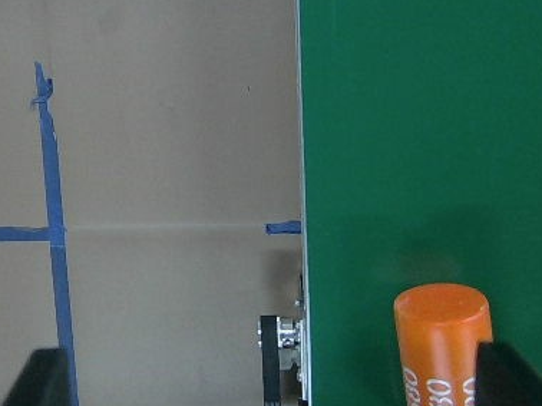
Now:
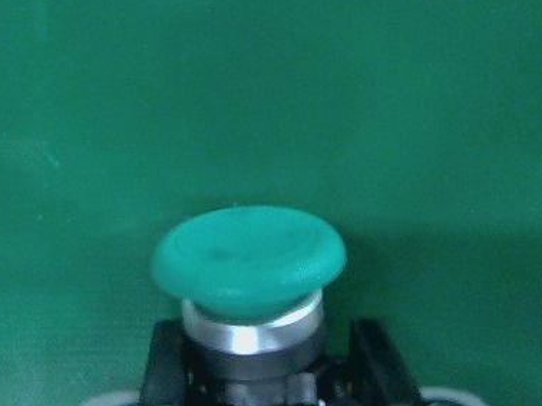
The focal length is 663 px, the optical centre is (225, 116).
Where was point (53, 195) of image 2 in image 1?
[339, 51]
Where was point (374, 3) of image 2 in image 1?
out of view
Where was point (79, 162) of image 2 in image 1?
[350, 34]
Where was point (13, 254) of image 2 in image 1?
[321, 80]
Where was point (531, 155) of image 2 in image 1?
out of view
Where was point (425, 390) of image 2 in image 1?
on the gripper
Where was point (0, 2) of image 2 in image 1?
out of view
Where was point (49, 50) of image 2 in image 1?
out of view
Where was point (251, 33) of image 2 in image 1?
out of view
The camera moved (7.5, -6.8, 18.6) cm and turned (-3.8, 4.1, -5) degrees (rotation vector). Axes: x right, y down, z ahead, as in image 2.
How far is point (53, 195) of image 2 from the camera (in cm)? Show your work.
In image 1: (339, 51)
Lens distortion: small
Without the rotation = (339, 51) rotated by (3.8, -4.1, 5) degrees = (299, 15)
Shift in x = 299 − 53 = 246 px
Pixels from centre = 299 − 225 = 74 px
Depth = (focal length × move right − pixels from centre × move ahead) / shift = (663 × 7.5 − 74 × 18.6) / 246 = (4972.5 − 1376.4) / 246 = 3596.1 / 246 = 14.6 cm
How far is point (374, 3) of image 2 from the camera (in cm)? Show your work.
In image 1: out of view, so can't triangulate
Depth by eye ≈ 13.8 cm
